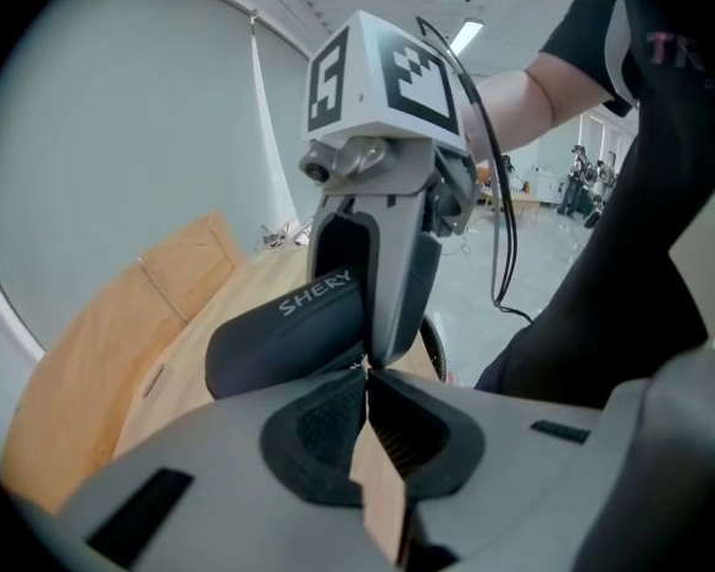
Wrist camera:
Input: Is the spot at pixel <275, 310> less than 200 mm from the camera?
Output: Yes.
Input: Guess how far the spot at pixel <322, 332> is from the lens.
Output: About 107 mm.
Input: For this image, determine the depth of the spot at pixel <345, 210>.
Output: About 137 mm.
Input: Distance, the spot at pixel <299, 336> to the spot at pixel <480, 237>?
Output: About 2817 mm.
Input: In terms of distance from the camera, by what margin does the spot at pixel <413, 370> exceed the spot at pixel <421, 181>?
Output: About 217 mm.
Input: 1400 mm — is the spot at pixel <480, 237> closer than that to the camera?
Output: No.
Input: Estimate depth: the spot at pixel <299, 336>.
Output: About 101 mm.
